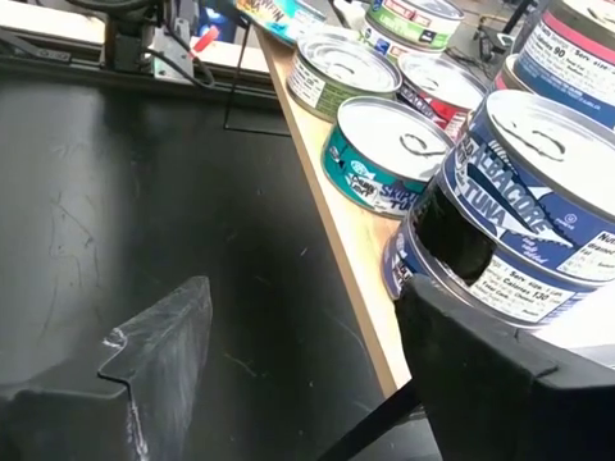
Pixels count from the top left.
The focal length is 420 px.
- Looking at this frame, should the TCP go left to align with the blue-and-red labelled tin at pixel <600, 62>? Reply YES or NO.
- NO
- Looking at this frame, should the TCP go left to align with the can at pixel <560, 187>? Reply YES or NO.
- NO
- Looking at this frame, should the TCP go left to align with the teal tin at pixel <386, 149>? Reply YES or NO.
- NO
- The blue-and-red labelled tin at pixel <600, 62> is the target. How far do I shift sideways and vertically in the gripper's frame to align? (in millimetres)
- right 150 millimetres and up 60 millimetres
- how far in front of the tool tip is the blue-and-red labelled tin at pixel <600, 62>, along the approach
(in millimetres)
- 123 millimetres
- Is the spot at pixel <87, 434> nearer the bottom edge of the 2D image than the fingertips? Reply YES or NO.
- YES
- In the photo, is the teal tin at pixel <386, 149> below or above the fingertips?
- above
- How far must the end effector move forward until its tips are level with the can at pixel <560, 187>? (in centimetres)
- 3.7 centimetres
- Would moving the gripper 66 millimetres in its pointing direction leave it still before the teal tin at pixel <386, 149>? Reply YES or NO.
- YES
